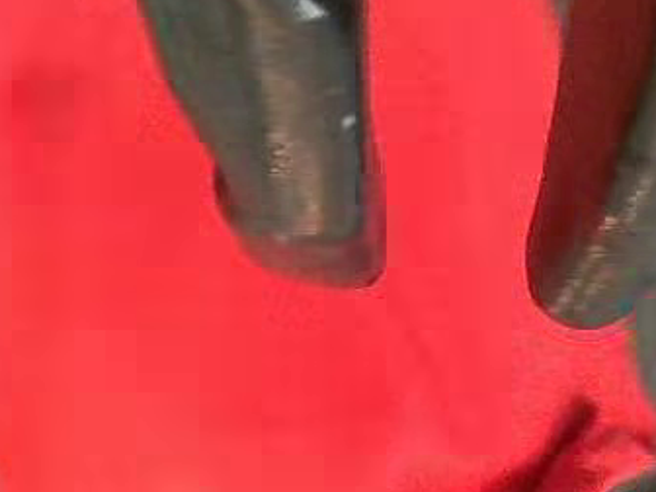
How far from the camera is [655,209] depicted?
0.221 feet

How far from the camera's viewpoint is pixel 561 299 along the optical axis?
91 millimetres

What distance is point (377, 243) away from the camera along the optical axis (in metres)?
0.087

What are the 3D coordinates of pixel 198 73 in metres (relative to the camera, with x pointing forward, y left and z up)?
(0.060, 0.010, 0.013)

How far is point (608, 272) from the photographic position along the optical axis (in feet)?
0.261

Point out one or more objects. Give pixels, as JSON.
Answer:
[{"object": "red pillow", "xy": [155, 416]}]

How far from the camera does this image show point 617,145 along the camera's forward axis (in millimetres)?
64

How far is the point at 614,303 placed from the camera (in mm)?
89

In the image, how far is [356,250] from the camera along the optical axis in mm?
82

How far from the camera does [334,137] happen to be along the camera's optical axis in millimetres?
65
